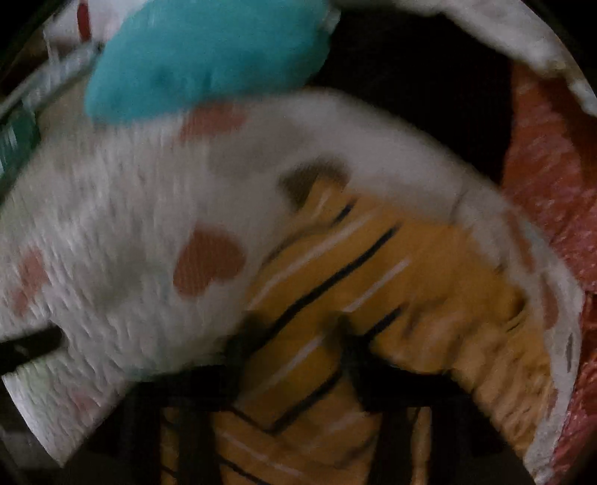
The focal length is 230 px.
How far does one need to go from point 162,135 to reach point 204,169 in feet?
0.320

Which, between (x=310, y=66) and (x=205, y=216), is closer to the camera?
(x=205, y=216)

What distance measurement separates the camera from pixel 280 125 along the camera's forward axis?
23.7 cm

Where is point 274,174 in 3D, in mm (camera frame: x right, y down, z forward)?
(-20, -77, 211)

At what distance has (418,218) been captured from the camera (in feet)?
0.616

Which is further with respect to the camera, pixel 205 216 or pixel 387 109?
pixel 387 109

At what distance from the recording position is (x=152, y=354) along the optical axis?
140 millimetres

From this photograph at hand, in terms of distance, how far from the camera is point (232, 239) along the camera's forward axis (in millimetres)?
185

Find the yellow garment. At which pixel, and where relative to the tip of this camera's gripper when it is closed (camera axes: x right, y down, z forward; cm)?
(410, 269), offset (9.4, -2.5, 4.1)

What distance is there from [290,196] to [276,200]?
0.55 inches

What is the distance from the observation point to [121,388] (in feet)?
0.399

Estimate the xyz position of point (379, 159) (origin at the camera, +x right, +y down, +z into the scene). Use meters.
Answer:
(0.094, -0.106, 0.227)

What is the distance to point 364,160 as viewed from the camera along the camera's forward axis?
224 millimetres

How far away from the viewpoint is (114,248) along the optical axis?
0.556ft

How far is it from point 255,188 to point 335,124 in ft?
0.449

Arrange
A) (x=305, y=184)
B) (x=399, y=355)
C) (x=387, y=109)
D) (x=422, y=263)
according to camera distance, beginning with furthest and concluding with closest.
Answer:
1. (x=387, y=109)
2. (x=305, y=184)
3. (x=422, y=263)
4. (x=399, y=355)

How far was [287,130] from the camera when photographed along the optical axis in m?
0.234

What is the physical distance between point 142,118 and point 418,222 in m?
0.373

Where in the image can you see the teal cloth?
(209, 56)
